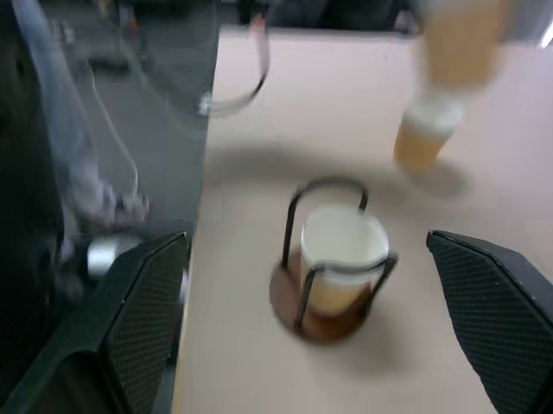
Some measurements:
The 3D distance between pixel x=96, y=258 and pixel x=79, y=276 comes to 0.031 m.
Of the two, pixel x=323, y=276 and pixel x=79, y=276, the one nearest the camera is pixel x=323, y=276.
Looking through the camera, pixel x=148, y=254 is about 0.079 m away.
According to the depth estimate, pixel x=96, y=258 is 0.470 m from the camera.
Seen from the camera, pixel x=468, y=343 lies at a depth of 0.083 m.
